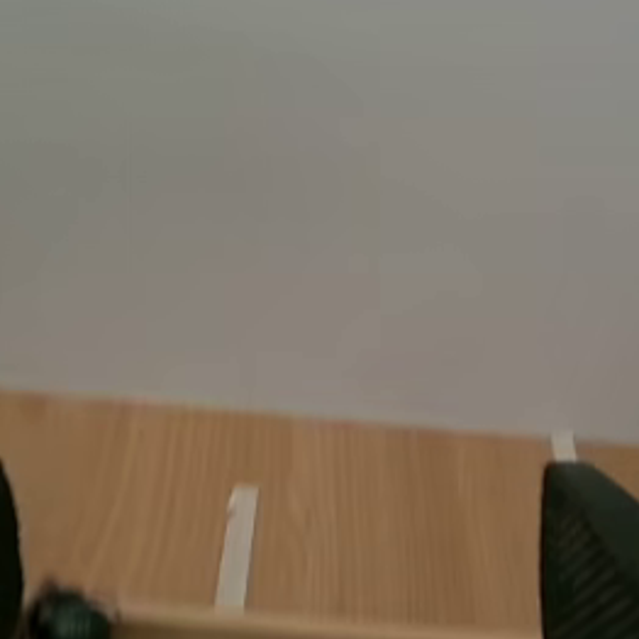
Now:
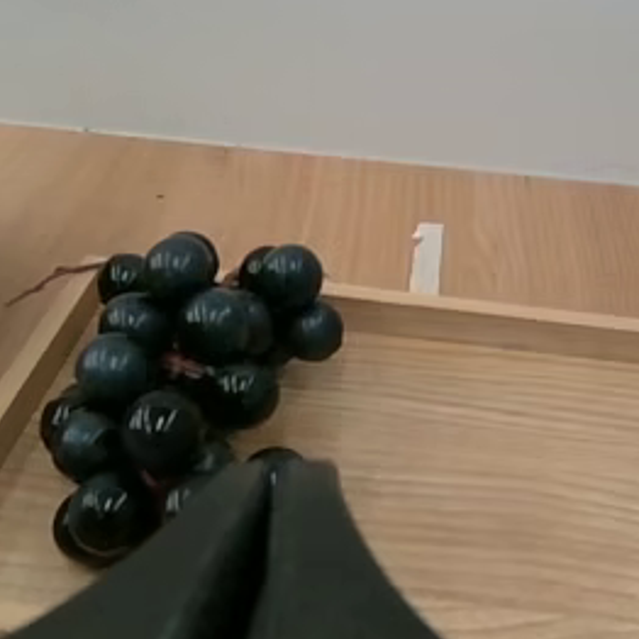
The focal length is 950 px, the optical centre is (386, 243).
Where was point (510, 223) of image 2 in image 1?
[325, 483]
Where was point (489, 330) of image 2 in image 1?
out of view
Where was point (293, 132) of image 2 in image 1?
[112, 380]
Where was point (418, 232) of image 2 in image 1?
[232, 501]
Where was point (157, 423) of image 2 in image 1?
out of view
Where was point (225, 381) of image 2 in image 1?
out of view
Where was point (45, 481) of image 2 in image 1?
out of view
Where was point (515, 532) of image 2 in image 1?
out of view
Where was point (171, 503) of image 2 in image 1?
out of view
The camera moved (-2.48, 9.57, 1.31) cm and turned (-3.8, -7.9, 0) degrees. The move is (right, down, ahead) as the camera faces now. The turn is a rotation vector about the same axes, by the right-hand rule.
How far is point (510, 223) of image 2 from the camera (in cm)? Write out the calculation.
In image 1: (325, 483)
Lens distortion: small
Without the rotation = (325, 483) rotated by (3.8, 7.9, 0) degrees = (456, 417)
Disparity in y = 417 - 223 = 194 px
Pixels from centre = 417 - 243 = 174 px
Depth = (focal length * move down - pixels from centre * move ahead) / disparity = (950 * 9.57 - 174 * 1.31) / 194 = (9091.5 - 227.94) / 194 = 8863.56 / 194 = 45.7 cm
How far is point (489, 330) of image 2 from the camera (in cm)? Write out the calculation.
In image 1: out of view, so can't triangulate
Depth by eye ~ 35.0 cm
